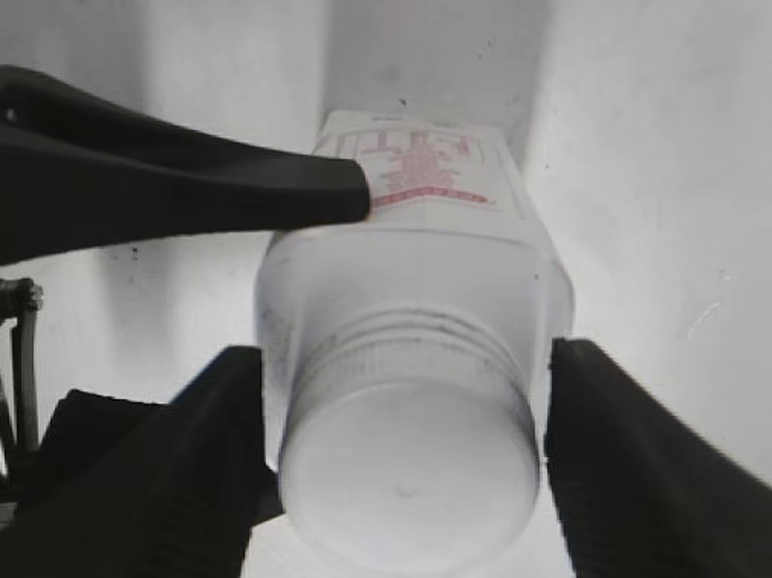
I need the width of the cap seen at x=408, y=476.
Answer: Somewhere near 3.7 cm.
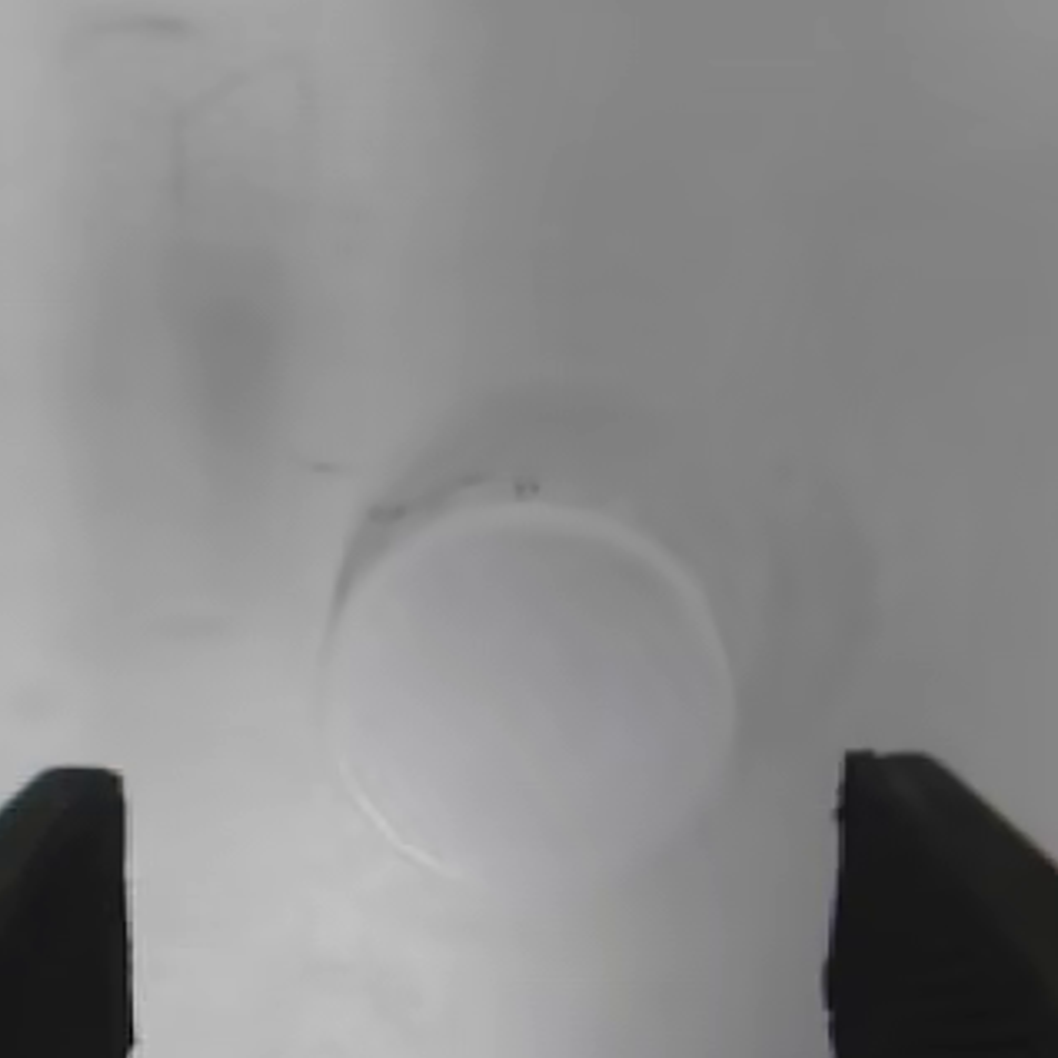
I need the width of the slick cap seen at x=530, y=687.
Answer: Somewhere near 4.1 cm.
